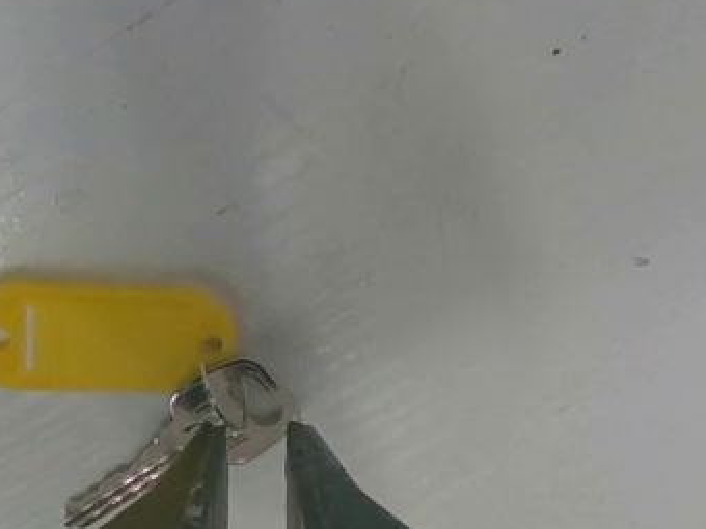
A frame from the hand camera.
The depth at the spot at (115,179) is 13 cm.
The spot at (341,52) sits 14 cm from the camera.
The depth at the spot at (395,374) is 16 cm.
Checking the spot at (661,117) against the spot at (648,422), the one with less depth is the spot at (661,117).
The spot at (266,88) appears at a camera distance of 13 cm.
The spot at (451,34) sits 14 cm from the camera.
